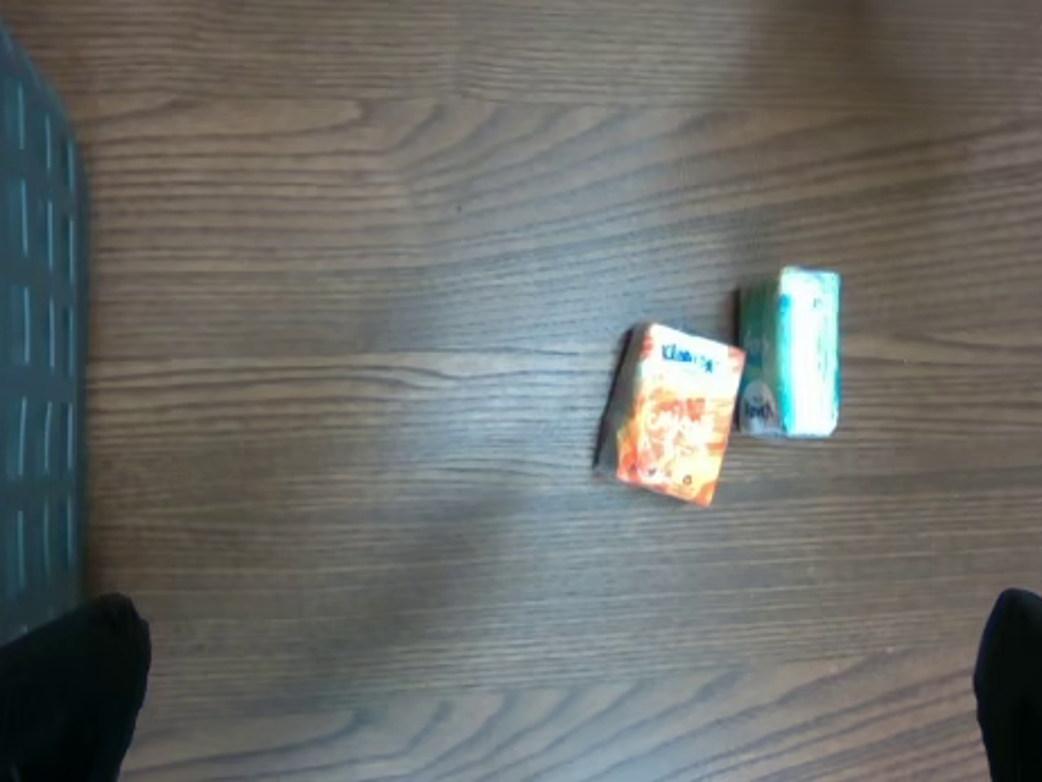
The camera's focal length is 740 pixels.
(1) To tow the teal packet @ column 792, row 306 further from the centre of the photo, which side of it should the rope be tied to, left or right? Answer in JSON.
Solution: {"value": "right"}
(2) If this photo were flipped left to right, which half would the teal packet @ column 792, row 306 appear in, left or right? Answer in JSON.
Solution: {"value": "left"}
